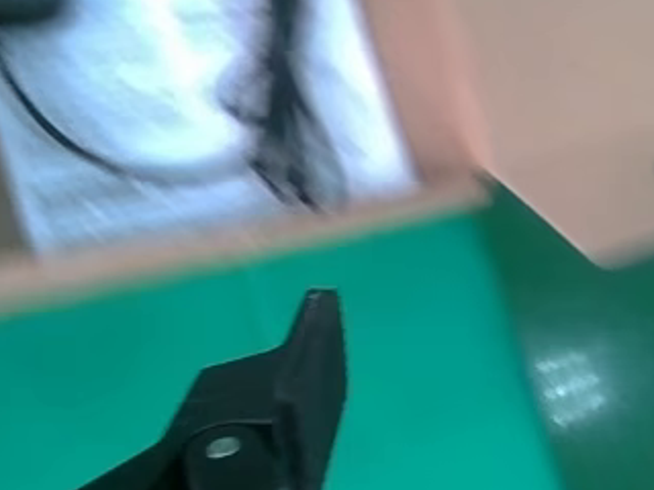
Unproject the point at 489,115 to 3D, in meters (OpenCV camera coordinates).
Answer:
(0.064, -0.051, 0.346)

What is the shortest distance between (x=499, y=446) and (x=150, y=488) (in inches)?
11.50

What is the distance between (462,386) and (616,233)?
0.093 m

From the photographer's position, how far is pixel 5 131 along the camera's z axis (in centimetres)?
32.8

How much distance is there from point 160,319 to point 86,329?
0.082ft

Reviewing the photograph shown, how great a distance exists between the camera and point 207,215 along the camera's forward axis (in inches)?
13.76

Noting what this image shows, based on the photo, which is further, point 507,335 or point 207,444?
point 507,335

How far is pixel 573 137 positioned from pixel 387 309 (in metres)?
0.104

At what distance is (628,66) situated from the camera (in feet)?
1.214

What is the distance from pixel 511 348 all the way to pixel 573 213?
75mm

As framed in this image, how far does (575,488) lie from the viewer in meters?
0.388

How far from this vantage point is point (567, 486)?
15.21 inches

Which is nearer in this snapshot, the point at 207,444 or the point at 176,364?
the point at 207,444

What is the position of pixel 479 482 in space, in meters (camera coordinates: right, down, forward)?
(0.065, 0.102, 0.371)

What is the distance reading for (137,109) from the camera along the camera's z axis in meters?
0.349

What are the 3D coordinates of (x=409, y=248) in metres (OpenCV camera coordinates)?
(0.036, 0.001, 0.383)

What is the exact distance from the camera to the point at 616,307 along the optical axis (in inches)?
16.04

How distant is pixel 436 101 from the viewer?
0.357 metres

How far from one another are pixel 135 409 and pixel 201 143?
0.335 feet

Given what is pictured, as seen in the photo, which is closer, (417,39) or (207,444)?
(207,444)

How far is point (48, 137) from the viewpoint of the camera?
1.094 ft
